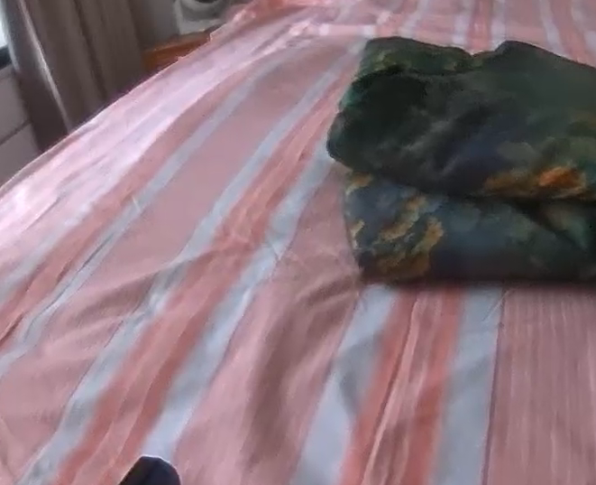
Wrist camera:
[request] Which is farther from the spot the photo was taken from, the surface at x=392, y=76 or the bed at x=325, y=432?
a: the bed at x=325, y=432
b: the surface at x=392, y=76
[reply] b: the surface at x=392, y=76
[request] Is the gap between the camera and the surface at x=191, y=71 smaller than 700 mm?
a: No
b: Yes
[reply] a: No
[request] Length of the straight line joining the surface at x=191, y=71 and the bed at x=325, y=432?
a: 659 mm
b: 1016 mm
[reply] b: 1016 mm
[request] Identify whichever of the surface at x=142, y=141 and the surface at x=513, y=359 lies farther from the camera.
a: the surface at x=142, y=141
b: the surface at x=513, y=359
[reply] a: the surface at x=142, y=141
[request] In this picture, how far from the camera is the surface at x=105, y=181?
a: 404 mm
b: 741 mm
[reply] b: 741 mm
